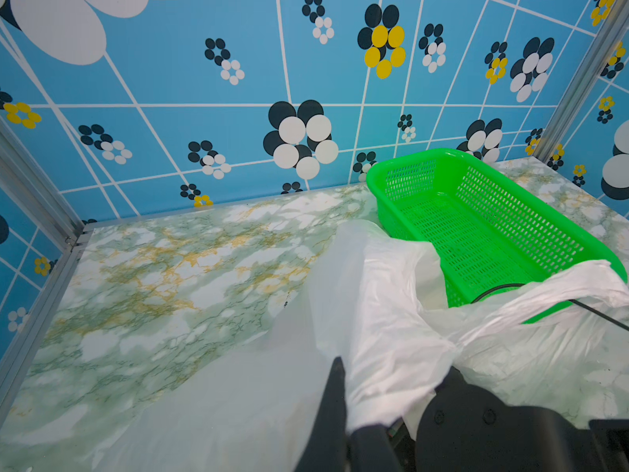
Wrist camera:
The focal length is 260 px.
As seen in the photo, which lies farther from the camera: the spot at 604,177 or the spot at 315,93?
Answer: the spot at 604,177
What's the depth to the spot at 459,56? No need to be exact. Don't use digits.
Answer: twenty inches
Farther one, the spot at 88,402 or the spot at 345,441?
Answer: the spot at 88,402
Give me the range from the camera to the spot at 140,70. No need to be exact. Don't use digits.
Answer: seventeen inches
